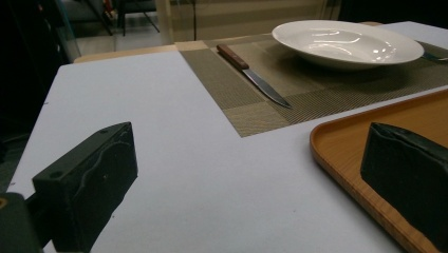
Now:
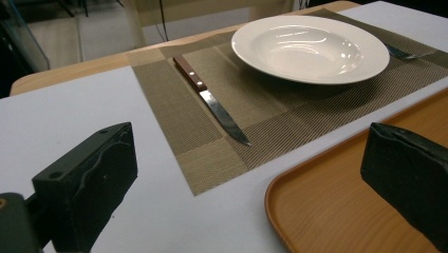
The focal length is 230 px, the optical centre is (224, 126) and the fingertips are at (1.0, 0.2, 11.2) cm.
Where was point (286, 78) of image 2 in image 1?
[324, 57]
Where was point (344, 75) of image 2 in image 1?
[379, 61]
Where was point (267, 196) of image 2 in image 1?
[313, 136]
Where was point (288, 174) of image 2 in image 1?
[331, 124]
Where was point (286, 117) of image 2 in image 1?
[324, 92]
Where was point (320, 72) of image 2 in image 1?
[355, 59]
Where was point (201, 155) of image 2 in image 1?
[245, 111]
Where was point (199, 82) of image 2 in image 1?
[242, 62]
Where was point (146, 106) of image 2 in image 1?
[193, 76]
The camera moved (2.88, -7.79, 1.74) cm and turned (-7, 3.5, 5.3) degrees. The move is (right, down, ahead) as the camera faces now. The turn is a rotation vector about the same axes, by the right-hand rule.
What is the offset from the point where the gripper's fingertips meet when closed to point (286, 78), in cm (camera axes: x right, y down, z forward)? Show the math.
Same point in image 1: (324, 57)
Lens distortion: small
With the camera's turn undone = (324, 57) rotated by (7, -3.5, -5.3) degrees = (304, 18)
Disparity in y = 18 - 78 = -60 px
Pixels from centre = 18 - 126 = -108 px
Depth = (focal length * move down - pixels from centre * move ahead) / disparity = (230 * (-7.79) - (-108) * 1.74) / (-60) = (-1791.7 - (-187.92)) / (-60) = -1603.78 / (-60) = 26.7 cm
Right of the camera = (x - centre x) * depth / focal length = (286 - 224) * 26.7 / 230 = 7.2 cm
Down from the camera = (y - centre y) * depth / focal length = (78 - 126) * 26.7 / 230 = -5.6 cm
From the fingertips = (right, down, depth) - fingertips = (7.2, -5.6, 26.7) - (1.0, 0.2, 11.2) = (6.2, -5.8, 15.5) cm
Would closing now pinch that exact spot? no
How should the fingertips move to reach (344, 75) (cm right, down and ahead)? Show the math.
Same point in image 1: (379, 61)
Lens distortion: small
With the camera's turn undone = (379, 61) rotated by (7, -3.5, -5.3) degrees = (358, 19)
Disparity in y = 19 - 75 = -56 px
Pixels from centre = 19 - 126 = -107 px
Depth = (focal length * move down - pixels from centre * move ahead) / disparity = (230 * (-7.79) - (-107) * 1.74) / (-56) = (-1791.7 - (-186.18)) / (-56) = -1605.52 / (-56) = 28.7 cm
Right of the camera: about 15.3 cm
Down from the camera: about -6.5 cm
From the fingertips = (right, down, depth) - fingertips = (15.3, -6.5, 28.7) - (1.0, 0.2, 11.2) = (14.3, -6.7, 17.5) cm
Would closing now pinch that exact spot? no
